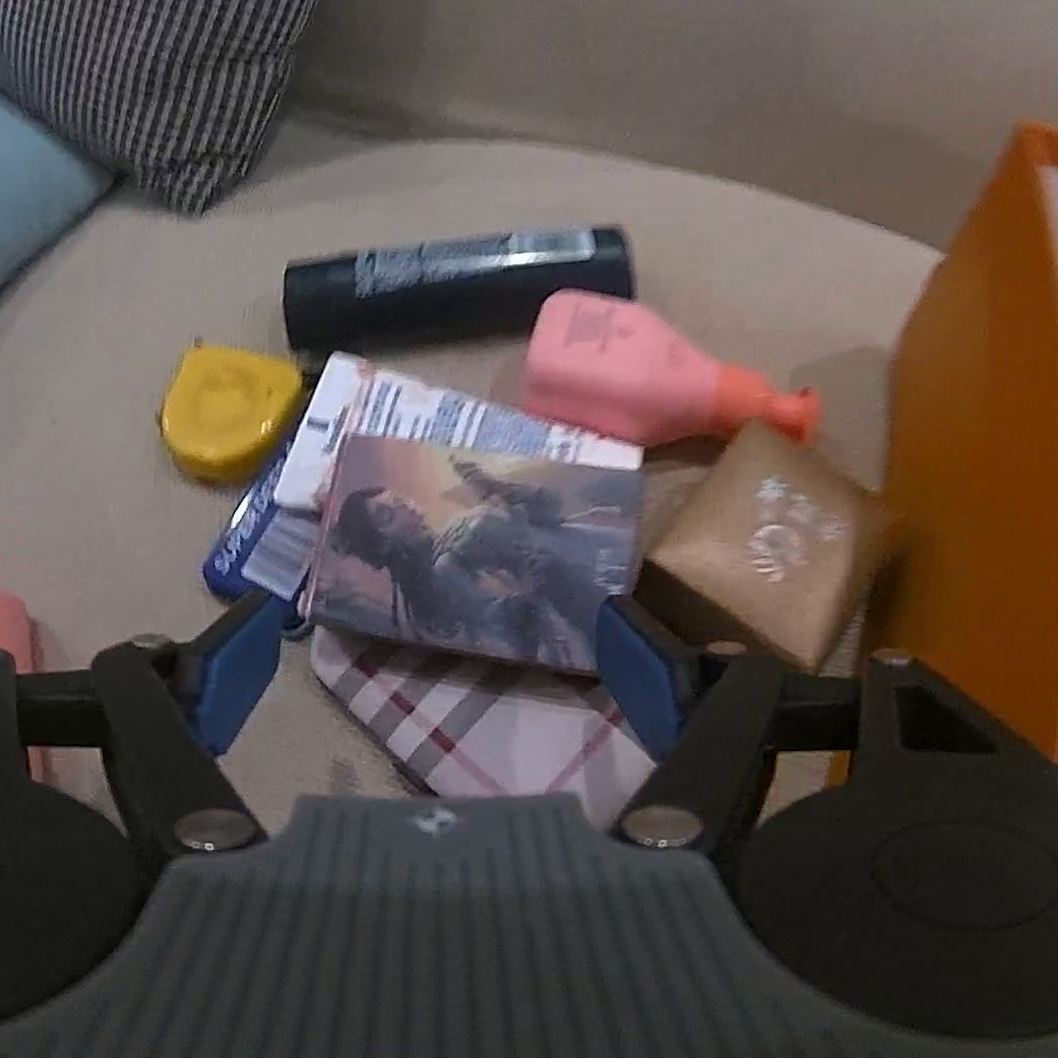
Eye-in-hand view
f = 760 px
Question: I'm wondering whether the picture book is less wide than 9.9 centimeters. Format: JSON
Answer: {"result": true}

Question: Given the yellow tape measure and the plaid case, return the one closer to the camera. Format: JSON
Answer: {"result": "plaid case"}

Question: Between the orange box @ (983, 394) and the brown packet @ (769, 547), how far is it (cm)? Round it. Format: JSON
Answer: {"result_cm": 7}

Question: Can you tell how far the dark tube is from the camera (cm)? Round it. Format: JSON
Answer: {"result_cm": 27}

